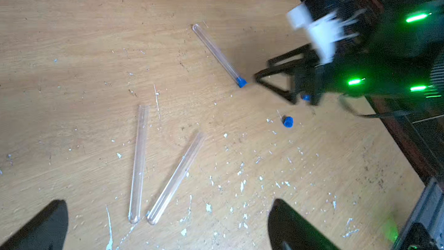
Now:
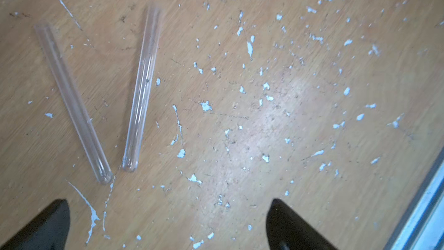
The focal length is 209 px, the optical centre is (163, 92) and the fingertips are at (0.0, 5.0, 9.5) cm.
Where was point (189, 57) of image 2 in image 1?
[209, 171]
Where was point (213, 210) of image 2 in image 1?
out of view
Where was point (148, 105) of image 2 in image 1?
[178, 186]
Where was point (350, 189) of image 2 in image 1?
out of view
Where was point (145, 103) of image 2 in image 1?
[177, 183]
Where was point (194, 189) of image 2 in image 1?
out of view
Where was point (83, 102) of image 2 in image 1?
[143, 159]
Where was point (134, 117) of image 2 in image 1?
[168, 188]
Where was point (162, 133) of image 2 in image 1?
[177, 209]
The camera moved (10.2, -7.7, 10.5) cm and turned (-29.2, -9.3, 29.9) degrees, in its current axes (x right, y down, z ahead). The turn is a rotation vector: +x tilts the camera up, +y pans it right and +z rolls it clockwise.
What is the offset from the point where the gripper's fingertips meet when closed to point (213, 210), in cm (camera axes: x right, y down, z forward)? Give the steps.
In image 1: out of view, so can't triangulate
Depth by eye ≈ 20.5 cm
Right of the camera ≈ 4.9 cm
Down from the camera ≈ 10.8 cm
Offset = (right, down, depth) - fingertips = (4.9, 10.8, 20.5) - (0.0, 5.0, 9.5) = (4.9, 5.8, 11.0) cm
Between the fingers? no
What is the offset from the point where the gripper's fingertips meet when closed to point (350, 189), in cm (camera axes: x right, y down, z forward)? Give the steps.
In image 1: out of view, so can't triangulate
Depth by eye ≈ 22.0 cm
Right of the camera ≈ 19.8 cm
Down from the camera ≈ 9.6 cm
Offset = (right, down, depth) - fingertips = (19.8, 9.6, 22.0) - (0.0, 5.0, 9.5) = (19.8, 4.6, 12.5) cm
Between the fingers? no
